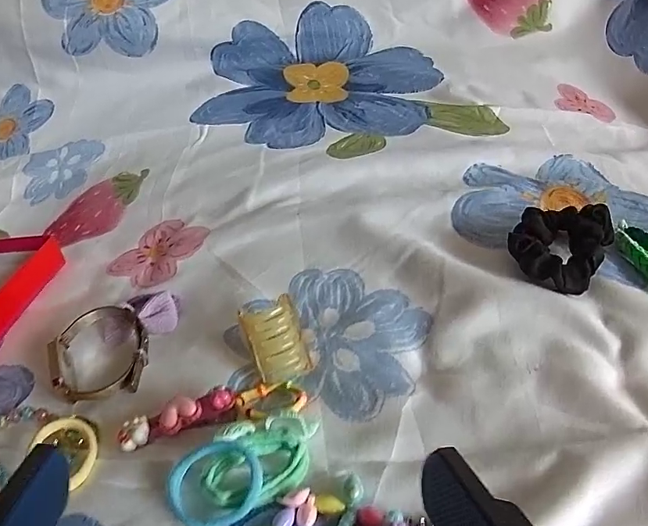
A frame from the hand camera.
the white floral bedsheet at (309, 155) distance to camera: 41.6 cm
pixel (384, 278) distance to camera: 28.4 cm
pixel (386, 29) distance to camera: 55.8 cm
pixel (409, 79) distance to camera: 51.6 cm
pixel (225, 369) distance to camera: 24.4 cm
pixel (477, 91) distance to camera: 49.1 cm
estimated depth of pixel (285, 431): 18.9 cm
